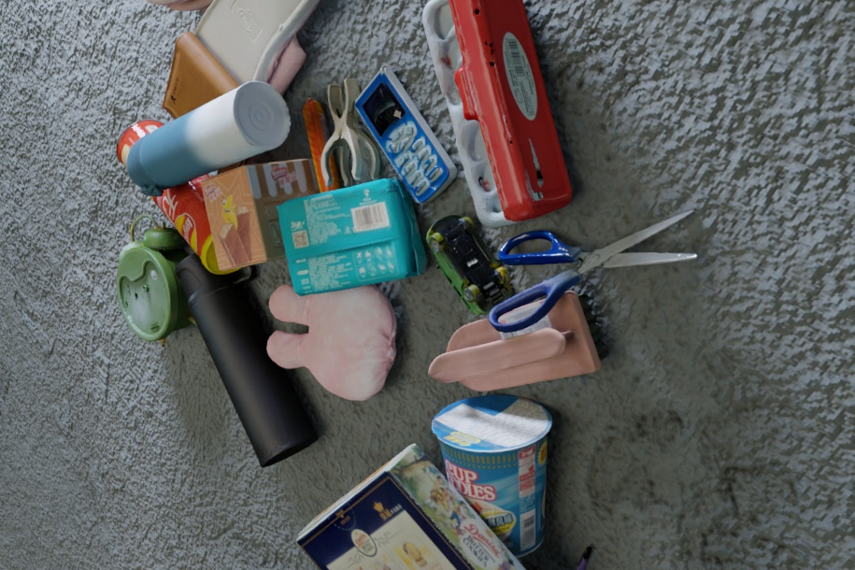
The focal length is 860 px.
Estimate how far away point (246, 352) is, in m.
0.91
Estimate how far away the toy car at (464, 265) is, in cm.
73.1
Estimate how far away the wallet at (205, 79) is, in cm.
89.6
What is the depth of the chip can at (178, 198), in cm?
96.6
